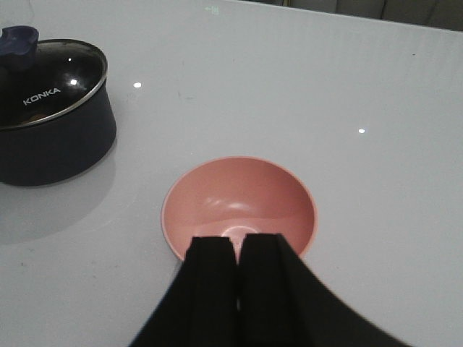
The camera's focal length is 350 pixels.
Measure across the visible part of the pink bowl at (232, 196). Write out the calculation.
Actual size: about 15.0 cm
Edges: (162, 209), (314, 204)
Apparent size = sqrt((314 - 162)^2 + (209 - 204)^2) = 152 px
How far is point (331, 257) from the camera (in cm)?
35.1
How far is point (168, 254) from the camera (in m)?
0.36
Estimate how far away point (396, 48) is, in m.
0.64
